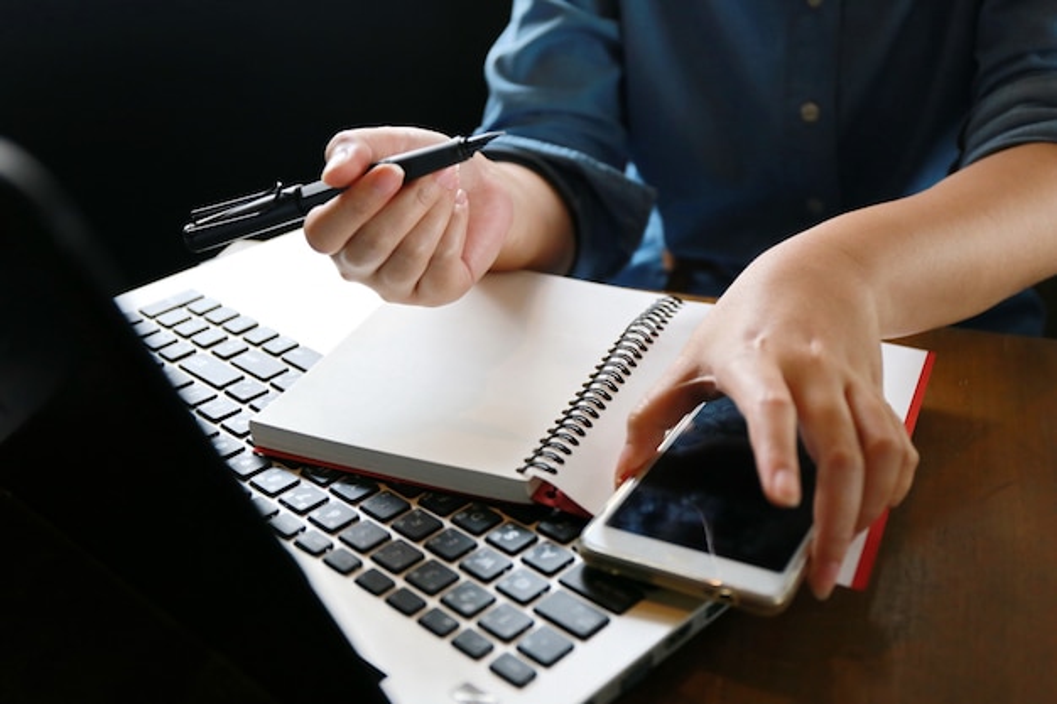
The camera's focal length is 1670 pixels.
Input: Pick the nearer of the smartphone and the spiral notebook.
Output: the smartphone
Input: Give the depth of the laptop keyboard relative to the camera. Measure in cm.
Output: 61.5cm
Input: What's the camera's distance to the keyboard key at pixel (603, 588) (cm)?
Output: 57.2cm
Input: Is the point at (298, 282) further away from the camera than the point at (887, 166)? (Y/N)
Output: N
